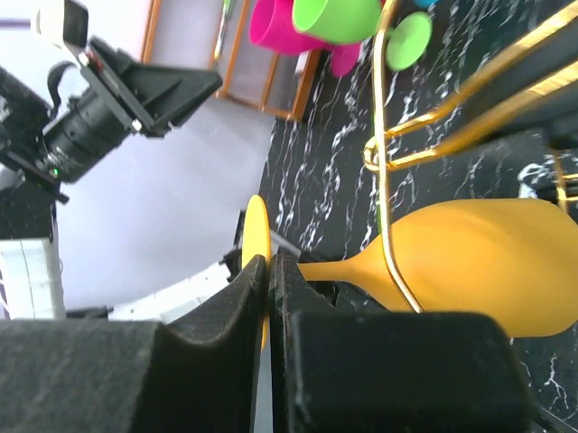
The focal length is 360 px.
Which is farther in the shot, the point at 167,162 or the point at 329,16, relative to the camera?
the point at 167,162

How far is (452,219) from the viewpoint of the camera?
0.180 meters

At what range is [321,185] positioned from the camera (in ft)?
2.093

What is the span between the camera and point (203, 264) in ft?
2.964

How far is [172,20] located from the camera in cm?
68.1

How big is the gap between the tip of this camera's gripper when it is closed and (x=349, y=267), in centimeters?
5.2

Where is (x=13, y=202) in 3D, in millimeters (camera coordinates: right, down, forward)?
(-283, -18, 359)

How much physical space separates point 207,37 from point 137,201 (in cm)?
37.6

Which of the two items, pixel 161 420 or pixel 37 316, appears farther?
pixel 37 316

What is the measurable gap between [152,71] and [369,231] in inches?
13.76

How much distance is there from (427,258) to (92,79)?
13.24 inches

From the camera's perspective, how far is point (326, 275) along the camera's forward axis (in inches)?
7.05

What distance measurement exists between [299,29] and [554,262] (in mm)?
373

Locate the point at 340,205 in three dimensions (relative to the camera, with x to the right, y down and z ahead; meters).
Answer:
(0.084, -0.024, 0.587)

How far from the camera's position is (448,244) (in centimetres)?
17.1

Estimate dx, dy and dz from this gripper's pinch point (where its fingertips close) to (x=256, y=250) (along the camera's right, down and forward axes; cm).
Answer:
(-0.7, -0.3, 0.7)

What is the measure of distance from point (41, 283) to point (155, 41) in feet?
1.629

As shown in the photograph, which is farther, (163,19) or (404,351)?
(163,19)

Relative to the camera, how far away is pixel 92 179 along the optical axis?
2.369ft

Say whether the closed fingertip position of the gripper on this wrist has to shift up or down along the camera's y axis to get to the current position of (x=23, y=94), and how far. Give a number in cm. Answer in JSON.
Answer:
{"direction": "up", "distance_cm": 13.5}

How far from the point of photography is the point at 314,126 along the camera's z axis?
2.202 ft

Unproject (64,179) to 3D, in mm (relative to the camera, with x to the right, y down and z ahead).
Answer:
(-242, -43, 379)

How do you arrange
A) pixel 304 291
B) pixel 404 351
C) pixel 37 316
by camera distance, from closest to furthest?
pixel 404 351
pixel 304 291
pixel 37 316

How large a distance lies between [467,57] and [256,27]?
308mm

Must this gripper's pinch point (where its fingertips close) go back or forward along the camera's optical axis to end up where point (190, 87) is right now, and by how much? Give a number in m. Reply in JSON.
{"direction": "forward", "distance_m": 0.207}

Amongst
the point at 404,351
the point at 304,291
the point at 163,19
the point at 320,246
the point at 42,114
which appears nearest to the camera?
the point at 404,351

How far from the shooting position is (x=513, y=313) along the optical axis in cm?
16.8
